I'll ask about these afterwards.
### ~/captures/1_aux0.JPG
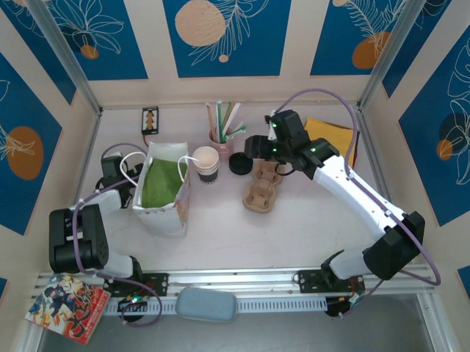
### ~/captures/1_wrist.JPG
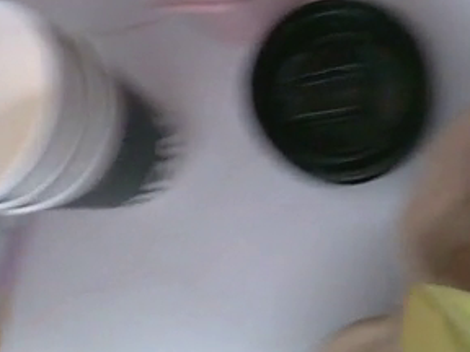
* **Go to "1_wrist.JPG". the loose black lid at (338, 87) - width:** 9.0 centimetres.
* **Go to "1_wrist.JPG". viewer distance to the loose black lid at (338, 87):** 32.2 centimetres.
